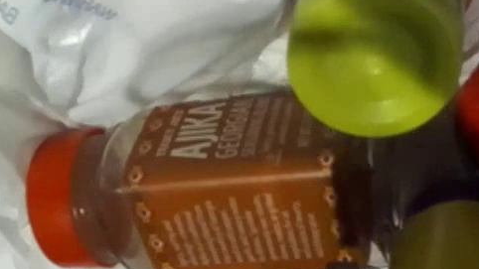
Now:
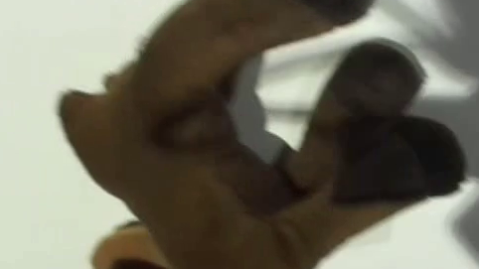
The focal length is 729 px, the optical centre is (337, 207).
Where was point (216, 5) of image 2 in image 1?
out of view
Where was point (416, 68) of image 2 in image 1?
out of view
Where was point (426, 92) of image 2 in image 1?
out of view
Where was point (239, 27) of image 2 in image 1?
out of view
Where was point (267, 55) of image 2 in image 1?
out of view
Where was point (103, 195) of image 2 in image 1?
out of view
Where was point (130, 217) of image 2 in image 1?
out of view
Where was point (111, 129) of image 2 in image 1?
out of view
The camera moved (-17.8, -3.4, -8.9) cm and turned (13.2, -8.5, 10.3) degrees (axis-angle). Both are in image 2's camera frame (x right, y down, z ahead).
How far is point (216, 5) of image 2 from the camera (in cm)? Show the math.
Same point in image 1: out of view, so can't triangulate
Depth by eye ~ 22.6 cm
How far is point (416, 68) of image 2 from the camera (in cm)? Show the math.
Same point in image 1: out of view, so can't triangulate
Depth by eye ~ 27.9 cm
